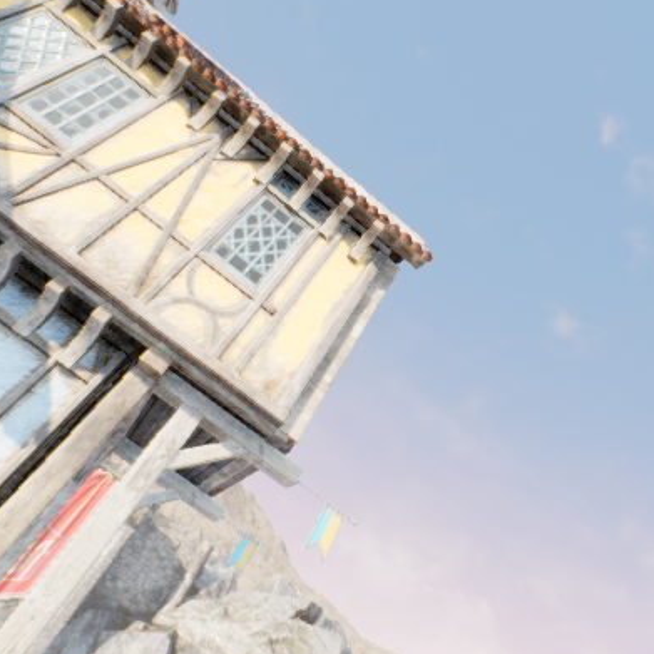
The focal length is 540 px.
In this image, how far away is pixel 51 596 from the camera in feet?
15.0

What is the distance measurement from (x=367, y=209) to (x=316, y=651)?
42031 mm

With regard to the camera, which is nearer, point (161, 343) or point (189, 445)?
point (161, 343)

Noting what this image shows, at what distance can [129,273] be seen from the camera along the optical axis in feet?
18.1

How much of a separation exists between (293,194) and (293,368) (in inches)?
95.6

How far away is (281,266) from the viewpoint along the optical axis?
6409mm

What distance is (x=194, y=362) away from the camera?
18.0 ft

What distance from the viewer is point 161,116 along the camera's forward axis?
6519 mm

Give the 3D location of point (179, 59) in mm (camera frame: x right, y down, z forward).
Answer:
(-1785, -3273, 6484)

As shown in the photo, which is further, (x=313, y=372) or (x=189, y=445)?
(x=189, y=445)

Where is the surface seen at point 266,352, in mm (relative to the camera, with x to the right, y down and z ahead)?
(-641, 249, 5852)

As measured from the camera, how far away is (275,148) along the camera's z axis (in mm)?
6900

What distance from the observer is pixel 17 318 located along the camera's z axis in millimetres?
5458

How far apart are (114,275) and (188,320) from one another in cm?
83

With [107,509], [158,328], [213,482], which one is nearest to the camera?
[107,509]

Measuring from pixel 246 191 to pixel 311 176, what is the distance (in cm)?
84

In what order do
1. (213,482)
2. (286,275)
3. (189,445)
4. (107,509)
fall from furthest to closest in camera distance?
(213,482), (189,445), (286,275), (107,509)

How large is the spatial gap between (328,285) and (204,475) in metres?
3.25

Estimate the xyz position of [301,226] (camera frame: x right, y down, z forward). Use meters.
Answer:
(-0.32, -1.30, 6.81)

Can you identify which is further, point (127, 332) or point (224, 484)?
point (224, 484)

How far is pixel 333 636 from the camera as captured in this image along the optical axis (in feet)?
142

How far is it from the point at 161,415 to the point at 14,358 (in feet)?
6.36

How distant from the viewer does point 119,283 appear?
5.43 meters
